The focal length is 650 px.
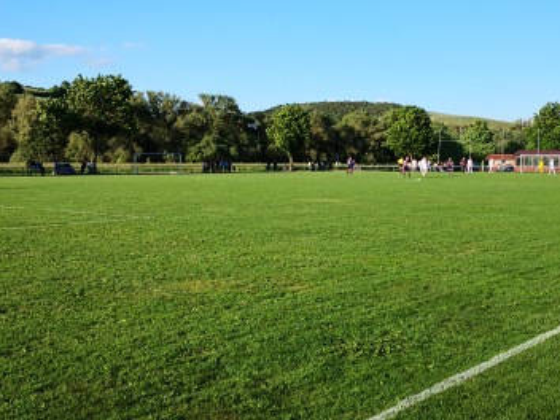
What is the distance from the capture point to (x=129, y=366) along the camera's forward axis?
5.71 metres

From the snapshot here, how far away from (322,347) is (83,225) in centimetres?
1276

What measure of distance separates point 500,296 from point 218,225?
399 inches

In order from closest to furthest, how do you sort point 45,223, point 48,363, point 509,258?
point 48,363
point 509,258
point 45,223

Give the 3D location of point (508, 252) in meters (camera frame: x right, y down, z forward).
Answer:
(4.32, 0.79, 12.25)

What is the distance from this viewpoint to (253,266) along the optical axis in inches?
422

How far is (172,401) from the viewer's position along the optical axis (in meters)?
4.90

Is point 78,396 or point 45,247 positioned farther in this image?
point 45,247

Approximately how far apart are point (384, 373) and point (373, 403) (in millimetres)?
693

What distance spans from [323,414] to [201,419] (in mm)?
861

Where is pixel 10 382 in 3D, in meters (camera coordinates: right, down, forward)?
(-2.17, 1.39, 5.31)

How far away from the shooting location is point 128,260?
11559mm

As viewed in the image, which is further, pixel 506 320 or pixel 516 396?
pixel 506 320

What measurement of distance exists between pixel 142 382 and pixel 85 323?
2.11m

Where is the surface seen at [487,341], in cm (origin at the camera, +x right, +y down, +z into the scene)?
(203, 128, 638)

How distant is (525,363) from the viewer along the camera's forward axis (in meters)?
5.74

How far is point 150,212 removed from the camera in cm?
2169

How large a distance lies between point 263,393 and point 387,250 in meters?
7.81

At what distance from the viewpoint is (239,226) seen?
17.0 metres

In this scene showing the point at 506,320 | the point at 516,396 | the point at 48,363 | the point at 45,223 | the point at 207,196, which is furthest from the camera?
the point at 207,196

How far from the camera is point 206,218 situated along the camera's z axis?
1925cm

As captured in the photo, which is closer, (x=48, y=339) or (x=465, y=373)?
(x=465, y=373)

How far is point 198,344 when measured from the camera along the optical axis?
20.9ft
